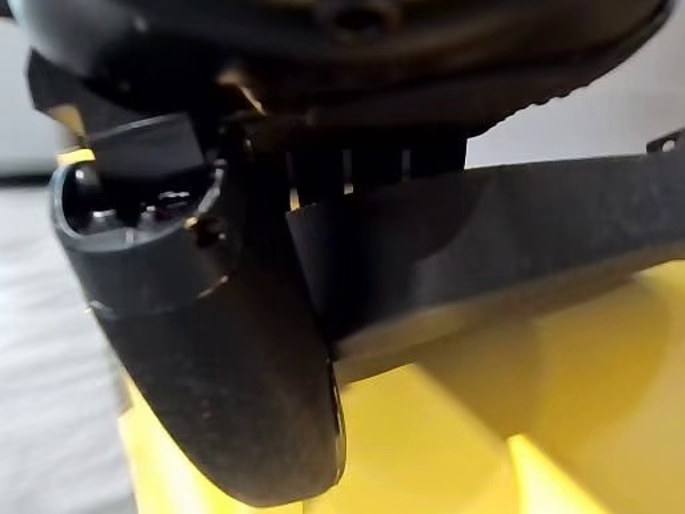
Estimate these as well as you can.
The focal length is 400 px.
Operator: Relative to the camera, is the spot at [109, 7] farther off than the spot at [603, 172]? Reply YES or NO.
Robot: NO.
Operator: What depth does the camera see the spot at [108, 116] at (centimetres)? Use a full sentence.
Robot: The range from the camera to the spot at [108, 116] is 5.9cm.
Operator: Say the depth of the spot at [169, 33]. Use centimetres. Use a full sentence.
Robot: The spot at [169, 33] lies at roughly 5.1cm from the camera.
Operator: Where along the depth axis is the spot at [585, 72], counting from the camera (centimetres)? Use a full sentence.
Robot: The spot at [585, 72] sits 6.1cm from the camera.
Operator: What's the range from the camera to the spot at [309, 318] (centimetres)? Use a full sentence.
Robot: The spot at [309, 318] has a depth from the camera of 7.5cm.
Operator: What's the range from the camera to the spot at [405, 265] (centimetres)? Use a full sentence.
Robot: The spot at [405, 265] lies at roughly 8.6cm from the camera.
